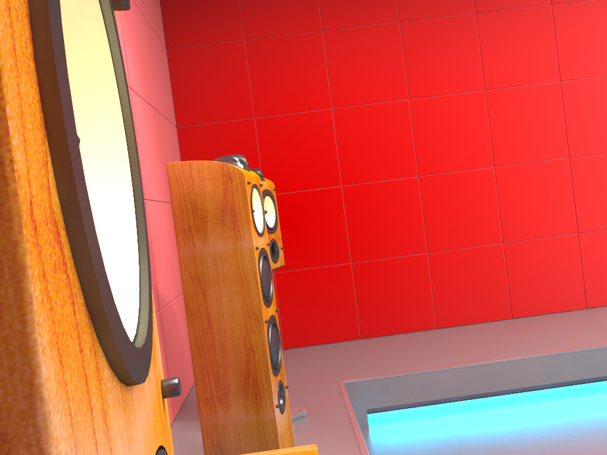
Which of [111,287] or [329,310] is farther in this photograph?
[329,310]

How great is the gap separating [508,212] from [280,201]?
1490 mm

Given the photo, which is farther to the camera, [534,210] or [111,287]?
[534,210]

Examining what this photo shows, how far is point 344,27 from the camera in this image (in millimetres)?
3362

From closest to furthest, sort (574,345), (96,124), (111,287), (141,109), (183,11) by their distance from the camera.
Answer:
(111,287) → (96,124) → (141,109) → (574,345) → (183,11)

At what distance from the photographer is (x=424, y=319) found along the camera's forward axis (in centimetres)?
341

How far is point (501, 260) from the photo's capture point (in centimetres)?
343

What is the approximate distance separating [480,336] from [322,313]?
97cm

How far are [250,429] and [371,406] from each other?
1222mm

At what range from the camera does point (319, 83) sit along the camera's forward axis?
11.0 ft

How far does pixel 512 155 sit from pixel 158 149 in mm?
2219

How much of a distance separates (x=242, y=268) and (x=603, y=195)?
2905mm

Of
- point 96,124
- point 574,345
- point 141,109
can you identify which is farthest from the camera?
point 574,345

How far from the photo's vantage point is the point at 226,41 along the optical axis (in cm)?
334

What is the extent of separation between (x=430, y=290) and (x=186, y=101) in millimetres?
1981

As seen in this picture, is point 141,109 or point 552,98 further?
point 552,98

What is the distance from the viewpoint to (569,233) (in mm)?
3438

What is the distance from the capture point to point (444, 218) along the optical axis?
3.41 metres

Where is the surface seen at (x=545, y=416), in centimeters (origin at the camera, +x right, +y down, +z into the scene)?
(115, 90, 250)

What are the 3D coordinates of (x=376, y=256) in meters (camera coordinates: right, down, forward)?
(0.47, 0.19, 3.39)

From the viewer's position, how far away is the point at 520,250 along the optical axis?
3429 millimetres

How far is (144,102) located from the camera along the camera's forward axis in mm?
2574

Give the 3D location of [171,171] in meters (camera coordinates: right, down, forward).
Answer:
(-0.38, -0.16, 1.53)
